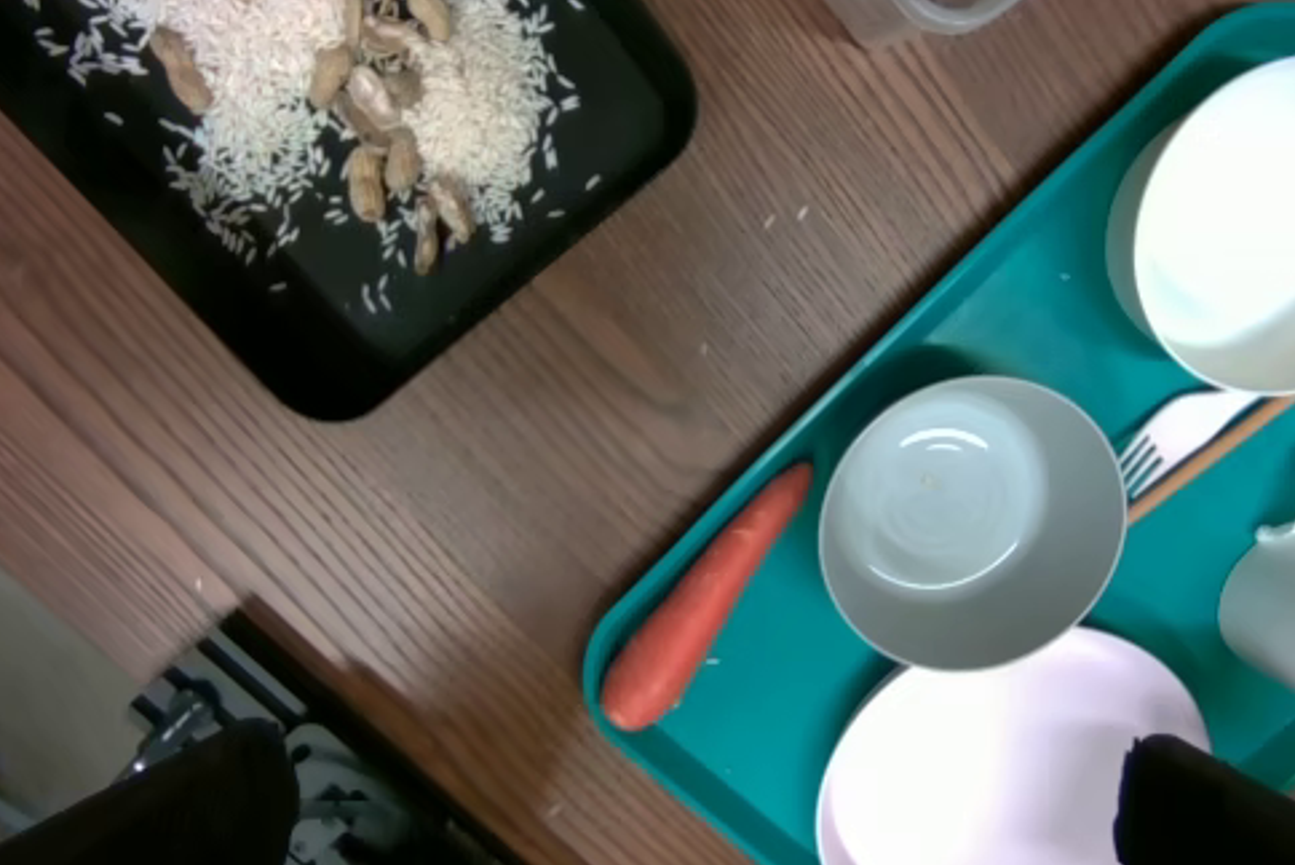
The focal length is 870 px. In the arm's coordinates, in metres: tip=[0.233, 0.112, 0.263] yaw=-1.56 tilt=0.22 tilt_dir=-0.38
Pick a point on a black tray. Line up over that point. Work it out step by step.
Black tray: at (327, 352)
Going straight down, the gripper lands at: (651, 376)
Error right in the picture ~ -0.129 m
Error up in the picture ~ 0.010 m
Picture right, in the arm's axes = (cos(yaw), sin(yaw)) = (cos(-1.56), sin(-1.56)) = (0.011, -1.000)
Picture up, in the arm's axes = (-sin(yaw), cos(yaw)) = (1.000, 0.011)
Move = error right * picture right + error up * picture up = -0.129 * (0.011, -1.000) + 0.010 * (1.000, 0.011) = (0.009, 0.129) m
Target = tip + move = (0.233, 0.112) + (0.009, 0.129) = (0.242, 0.241) m
Distance to move = sqrt(0.009**2 + 0.129**2) = 0.129 m
Lined up to begin with (within 0.02 m)? 0.129 >= 0.02, so no
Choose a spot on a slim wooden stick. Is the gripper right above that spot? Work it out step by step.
Slim wooden stick: at (1261, 416)
Going straight down, the gripper lands at: (651, 376)
Error right in the picture ~ 0.262 m
Error up in the picture ~ -0.015 m
Picture right, in the arm's axes = (cos(yaw), sin(yaw)) = (cos(-1.56), sin(-1.56)) = (0.011, -1.000)
Picture up, in the arm's axes = (-sin(yaw), cos(yaw)) = (1.000, 0.011)
Move = error right * picture right + error up * picture up = 0.262 * (0.011, -1.000) + (-0.015) * (1.000, 0.011) = (-0.012, -0.262) m
Target = tip + move = (0.233, 0.112) + (-0.012, -0.262) = (0.221, -0.150) m
Distance to move = sqrt((-0.012)**2 + (-0.262)**2) = 0.262 m
Lined up (within 0.02 m)? 0.262 >= 0.02, so no
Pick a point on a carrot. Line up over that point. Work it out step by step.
Carrot: at (656, 662)
Going straight down, the gripper lands at: (651, 376)
Error right in the picture ~ 0.001 m
Error up in the picture ~ -0.114 m
Picture right, in the arm's axes = (cos(yaw), sin(yaw)) = (cos(-1.56), sin(-1.56)) = (0.011, -1.000)
Picture up, in the arm's axes = (-sin(yaw), cos(yaw)) = (1.000, 0.011)
Move = error right * picture right + error up * picture up = 0.001 * (0.011, -1.000) + (-0.114) * (1.000, 0.011) = (-0.114, -0.002) m
Target = tip + move = (0.233, 0.112) + (-0.114, -0.002) = (0.119, 0.110) m
Distance to move = sqrt((-0.114)**2 + (-0.002)**2) = 0.114 m
Lined up to begin with (within 0.02 m)? 0.114 >= 0.02, so no
